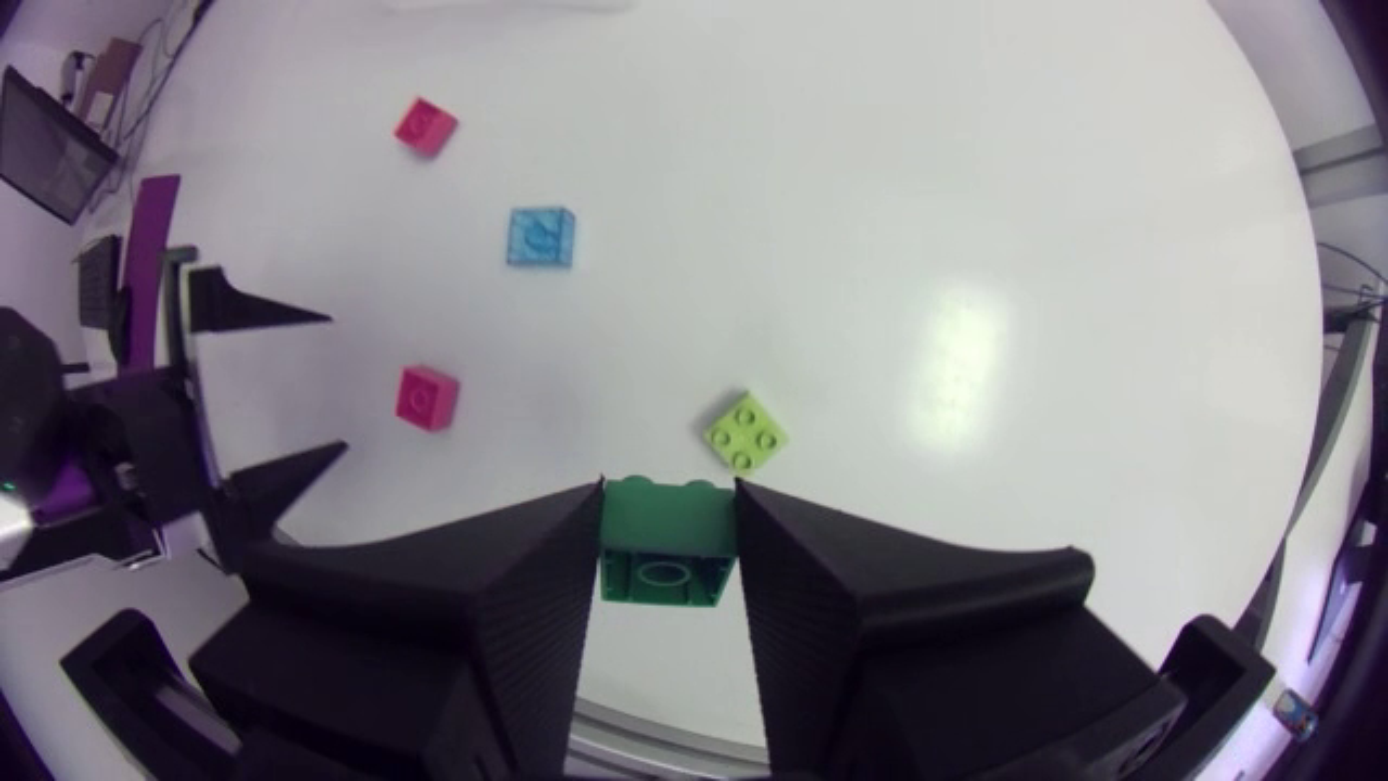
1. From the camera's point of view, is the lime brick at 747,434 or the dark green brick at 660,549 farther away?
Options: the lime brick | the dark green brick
the lime brick
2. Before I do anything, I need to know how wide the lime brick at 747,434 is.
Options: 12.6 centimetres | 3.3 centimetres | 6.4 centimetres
3.3 centimetres
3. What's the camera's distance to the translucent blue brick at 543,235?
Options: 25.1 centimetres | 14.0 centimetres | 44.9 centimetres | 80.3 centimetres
25.1 centimetres
